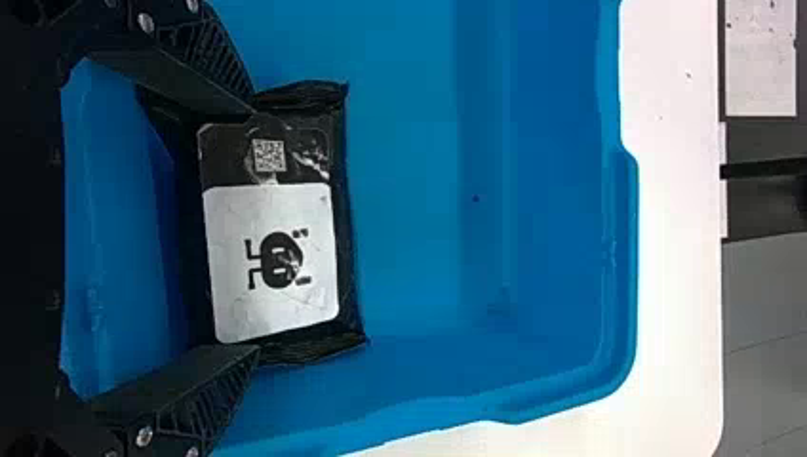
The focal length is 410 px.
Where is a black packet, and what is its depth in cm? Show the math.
Location: (271, 158)
Endpoints: (180, 229), (349, 217)
Size in the image = √((349 − 180)² + (229 − 217)²) = 169 px
Real size ≈ 7.5 cm
Distance = focal length × real size / size in the image = 410 × 7.5 / 169 = 18.2 cm
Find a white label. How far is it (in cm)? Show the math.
Location: (267, 221)
Endpoints: (266, 185), (279, 333)
Size in the image = √((279 − 266)² + (333 − 185)²) = 149 px
Real size ≈ 6.6 cm
Distance = focal length × real size / size in the image = 410 × 6.6 / 149 = 18.2 cm
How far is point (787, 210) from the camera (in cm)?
158.7
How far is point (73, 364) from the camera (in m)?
0.128
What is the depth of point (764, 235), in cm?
154.7
